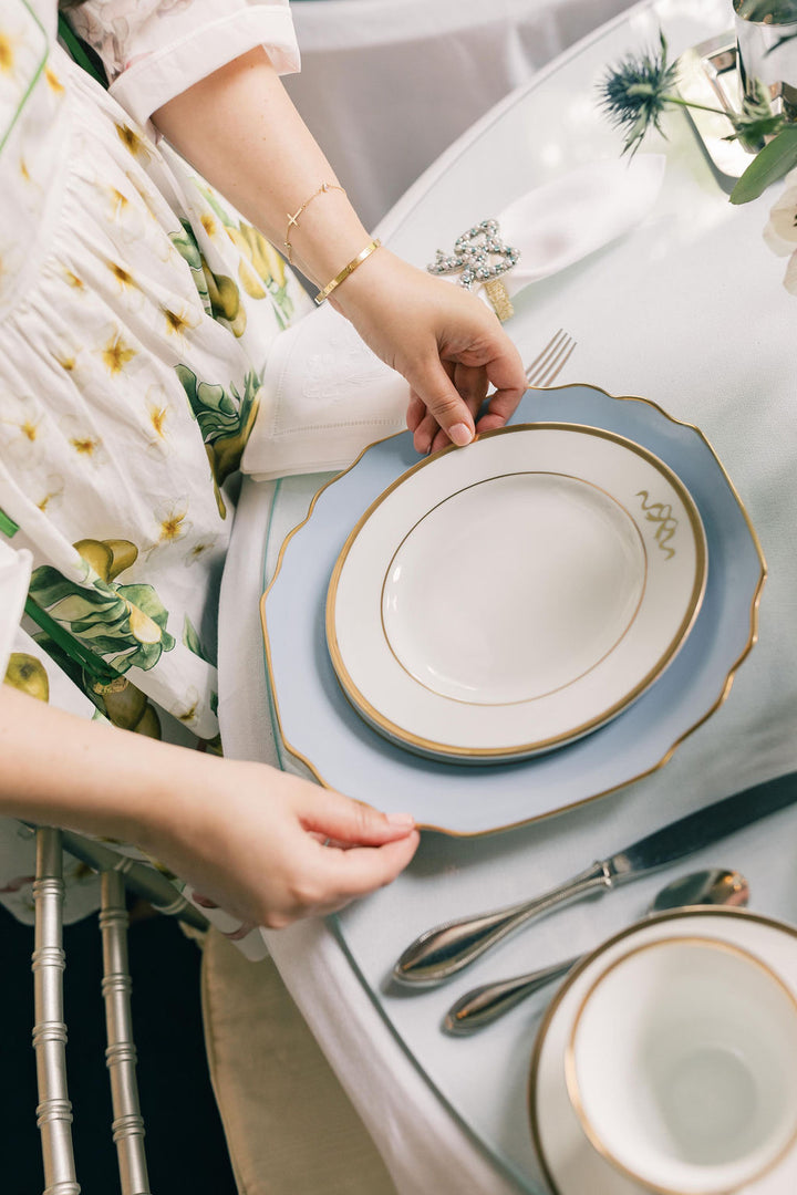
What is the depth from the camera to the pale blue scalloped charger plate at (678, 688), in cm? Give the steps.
Edges: (260, 609), (759, 609)
Real span parallel to the image plane ≈ 24.4 cm
Span in the image = 759 − 260 = 499 px
Focal length ≈ 910 px
Distance = focal length × real span ÷ span in the image = 910 × 24.4 ÷ 499 = 44.5 cm
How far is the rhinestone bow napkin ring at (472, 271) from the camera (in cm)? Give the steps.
Edges: (433, 260), (513, 314)
Real span parallel to the image plane ≈ 7.0 cm
Span in the image = √((513 − 433)² + (314 − 260)²) = 97 px
Distance = focal length × real span ÷ span in the image = 910 × 7.0 ÷ 97 = 65.7 cm
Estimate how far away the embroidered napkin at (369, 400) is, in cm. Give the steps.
Edges: (243, 451), (664, 164)
Real span parallel to the image plane ≈ 37.2 cm
Span in the image = √((664 − 243)² + (451 − 164)²) = 510 px
Distance = focal length × real span ÷ span in the image = 910 × 37.2 ÷ 510 = 66.4 cm
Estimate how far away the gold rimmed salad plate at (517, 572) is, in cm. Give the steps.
Edges: (328, 591), (705, 591)
Real span parallel to the image plane ≈ 20.3 cm
Span in the image = 705 − 328 = 377 px
Distance = focal length × real span ÷ span in the image = 910 × 20.3 ÷ 377 = 49.0 cm
